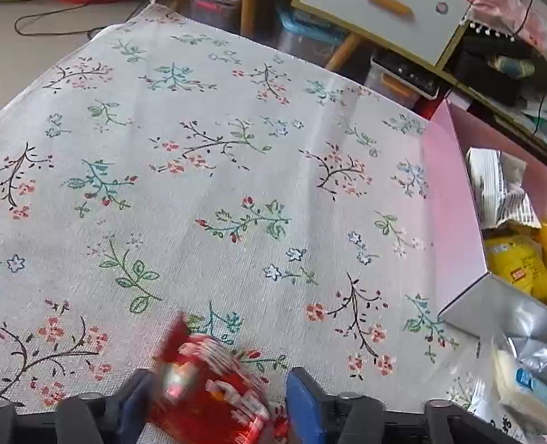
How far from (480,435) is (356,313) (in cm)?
13.3

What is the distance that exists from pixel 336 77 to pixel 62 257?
11.77 inches

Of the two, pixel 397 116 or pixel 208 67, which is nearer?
pixel 208 67

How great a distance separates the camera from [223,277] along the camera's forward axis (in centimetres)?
19.6

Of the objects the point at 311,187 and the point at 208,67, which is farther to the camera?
the point at 208,67

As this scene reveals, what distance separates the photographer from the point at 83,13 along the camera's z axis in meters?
0.98

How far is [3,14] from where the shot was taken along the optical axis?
2.996 feet

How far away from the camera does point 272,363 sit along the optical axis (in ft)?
0.57

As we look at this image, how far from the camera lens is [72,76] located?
0.26m

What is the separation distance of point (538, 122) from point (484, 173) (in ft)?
2.84

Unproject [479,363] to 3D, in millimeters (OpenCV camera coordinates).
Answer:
(125, 78, 215)

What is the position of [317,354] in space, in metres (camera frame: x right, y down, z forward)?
(0.021, 0.061, 0.186)

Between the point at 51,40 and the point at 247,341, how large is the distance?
1.02 metres

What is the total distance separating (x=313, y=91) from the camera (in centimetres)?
34.2

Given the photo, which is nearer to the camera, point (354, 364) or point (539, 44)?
point (354, 364)

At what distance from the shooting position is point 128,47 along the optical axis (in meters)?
0.31

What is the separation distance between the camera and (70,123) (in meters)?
0.23
